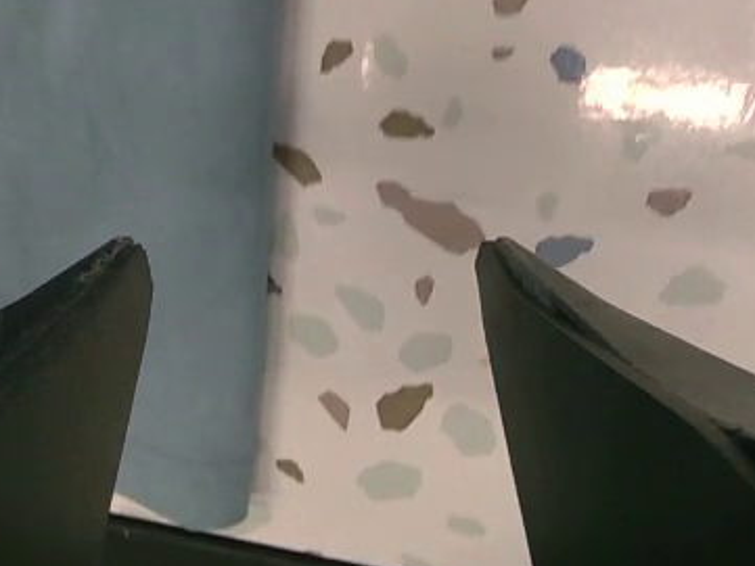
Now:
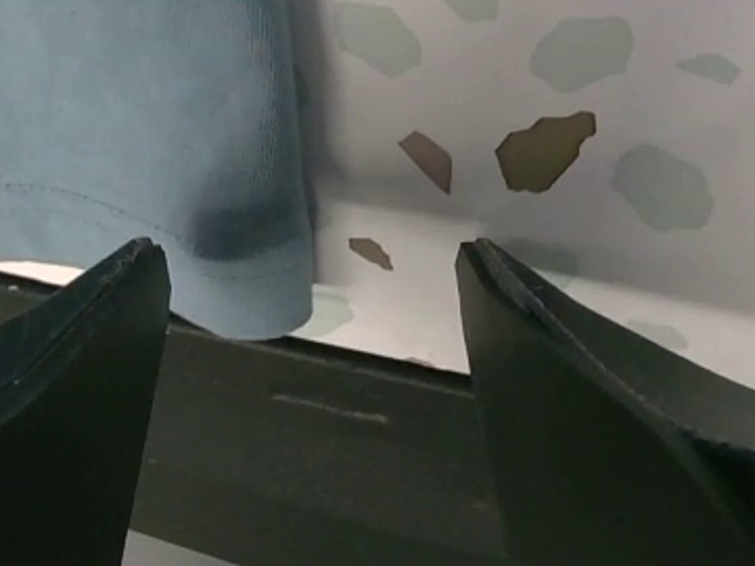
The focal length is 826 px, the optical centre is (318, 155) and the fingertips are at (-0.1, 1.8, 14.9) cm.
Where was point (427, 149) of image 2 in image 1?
[335, 401]
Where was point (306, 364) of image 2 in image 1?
[231, 557]
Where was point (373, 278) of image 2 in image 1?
[289, 489]
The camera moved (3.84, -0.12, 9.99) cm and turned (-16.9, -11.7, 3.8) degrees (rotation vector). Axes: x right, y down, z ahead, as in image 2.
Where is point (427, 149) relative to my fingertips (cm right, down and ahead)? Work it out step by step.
In image 1: (335, 401)
Lens distortion: small
Corrected for the turn = (335, 401) rotated by (16.9, 11.7, -3.8) degrees = (512, 146)
Disparity in x = 512 - 427 = 85 px
Pixels from centre = 512 - 318 = 194 px
Depth = (focal length · move right - pixels from centre · move ahead) / disparity = (826 · 3.84 - 194 · 9.99) / 85 = (3171.84 - 1938.06) / 85 = 1233.78 / 85 = 14.5 cm
Right of the camera = (x - centre x) · depth / focal length = (427 - 318) · 14.5 / 826 = 1.9 cm
Down from the camera = (y - centre y) · depth / focal length = (149 - 155) · 14.5 / 826 = -0.1 cm
Offset = (right, down, depth) - fingertips = (1.9, -0.1, 14.5) - (-0.1, 1.8, 14.9) = (2.0, -1.9, -0.4) cm
Between the fingers? maybe
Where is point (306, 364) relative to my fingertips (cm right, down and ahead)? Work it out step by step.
In image 1: (231, 557)
Lens distortion: small
Corrected for the turn = (231, 557) rotated by (16.9, 11.7, -3.8) degrees = (418, 286)
Disparity in x = 418 - 306 = 112 px
Pixels from centre = 418 - 318 = 100 px
Depth = (focal length · move right - pixels from centre · move ahead) / disparity = (826 · 3.84 - 100 · 9.99) / 112 = (3171.84 - 999) / 112 = 2172.84 / 112 = 19.4 cm
Right of the camera = (x - centre x) · depth / focal length = (306 - 318) · 19.4 / 826 = -0.3 cm
Down from the camera = (y - centre y) · depth / focal length = (364 - 155) · 19.4 / 826 = 4.9 cm
Offset = (right, down, depth) - fingertips = (-0.3, 4.9, 19.4) - (-0.1, 1.8, 14.9) = (-0.2, 3.1, 4.5) cm
Between the fingers? no
